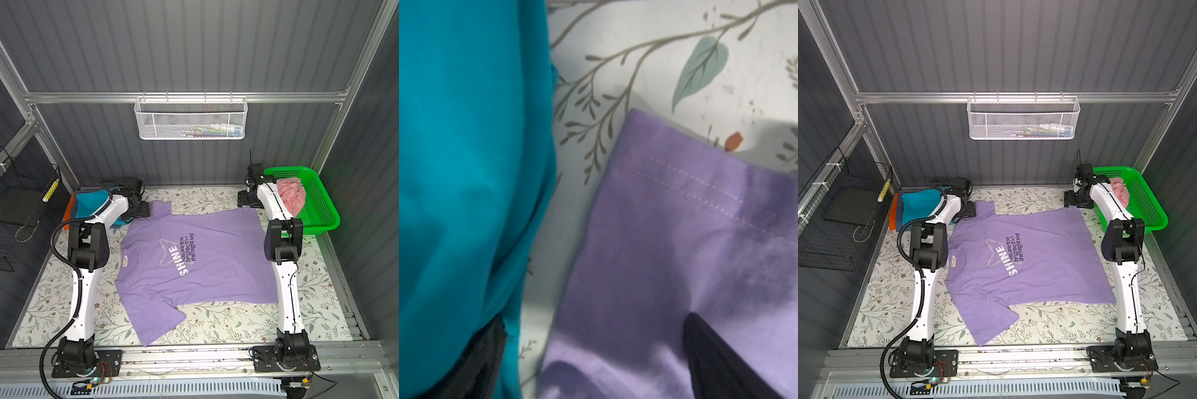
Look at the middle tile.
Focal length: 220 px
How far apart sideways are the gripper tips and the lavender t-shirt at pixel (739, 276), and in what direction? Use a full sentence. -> Lining my fingers up with the lavender t-shirt at pixel (739, 276) takes a sideways move of 6.3cm to the right.
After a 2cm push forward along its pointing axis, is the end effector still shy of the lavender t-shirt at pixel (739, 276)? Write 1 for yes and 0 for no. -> 0
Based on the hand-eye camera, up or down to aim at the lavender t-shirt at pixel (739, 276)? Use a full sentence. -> To face the lavender t-shirt at pixel (739, 276) head-on, the arm should shift in its camera frame up.
